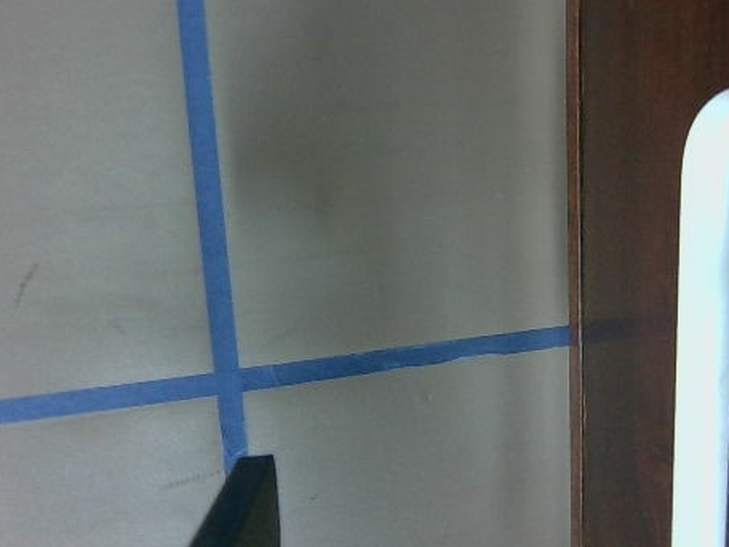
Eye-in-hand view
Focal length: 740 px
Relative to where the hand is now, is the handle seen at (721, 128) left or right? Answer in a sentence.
In the photo, the handle seen at (721, 128) is found to the right of the gripper.
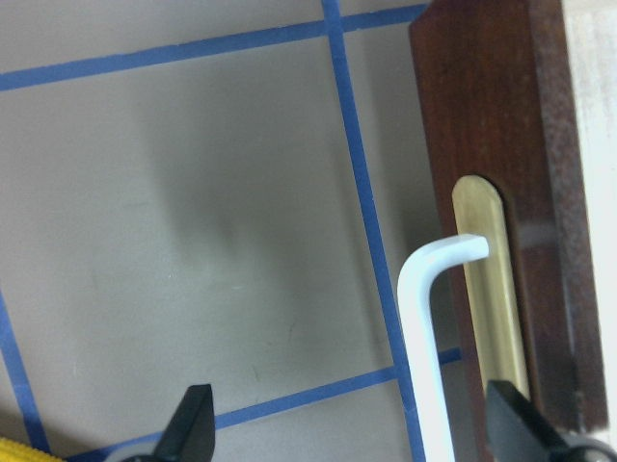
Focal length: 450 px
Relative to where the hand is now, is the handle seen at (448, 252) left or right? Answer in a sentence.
In the photo, the handle seen at (448, 252) is found to the right of the gripper.
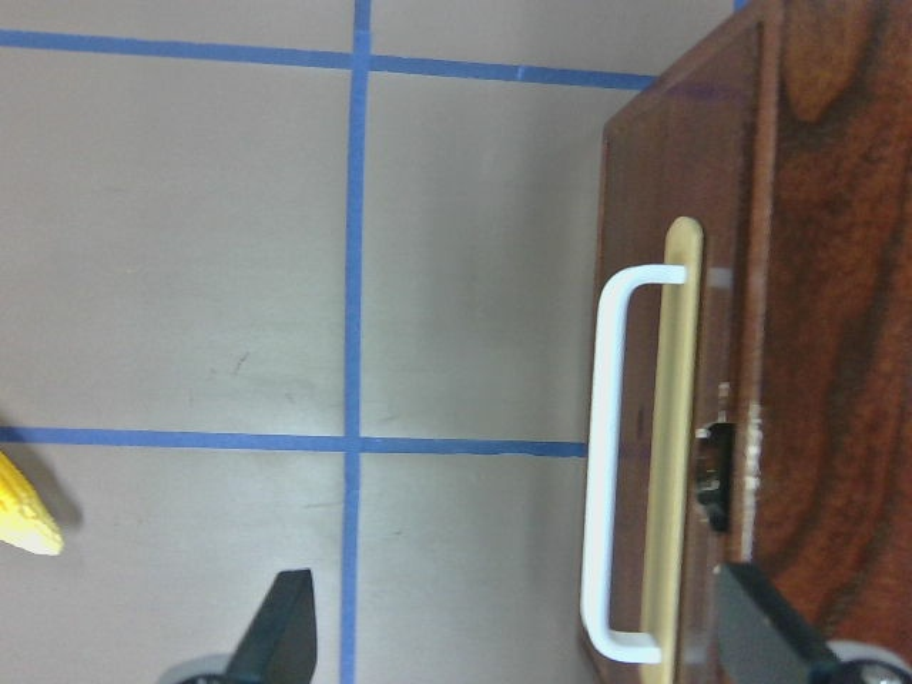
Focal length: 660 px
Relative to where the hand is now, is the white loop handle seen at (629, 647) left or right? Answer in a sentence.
In the photo, the white loop handle seen at (629, 647) is found to the right of the gripper.
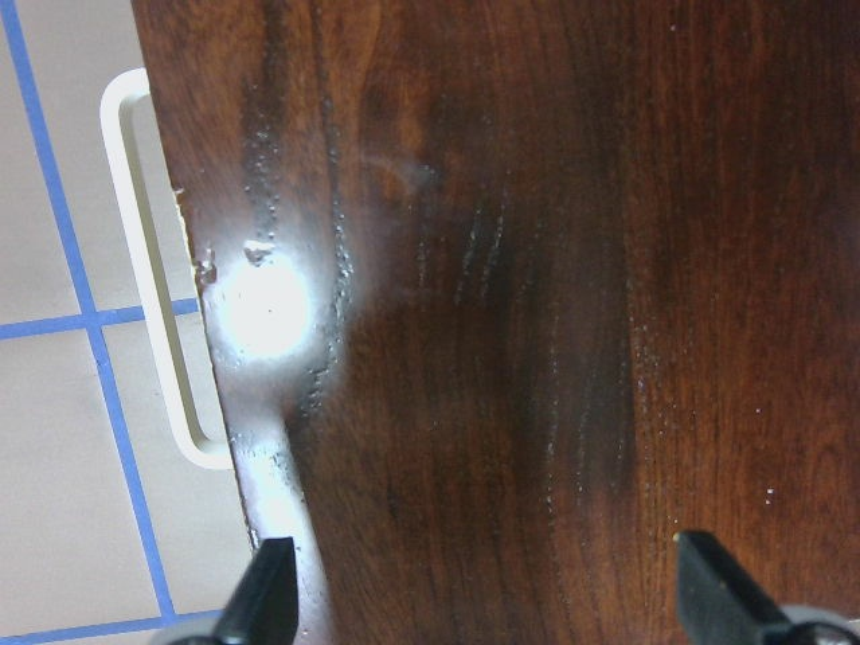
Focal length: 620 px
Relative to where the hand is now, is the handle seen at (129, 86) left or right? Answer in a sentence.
In the photo, the handle seen at (129, 86) is found to the left of the gripper.
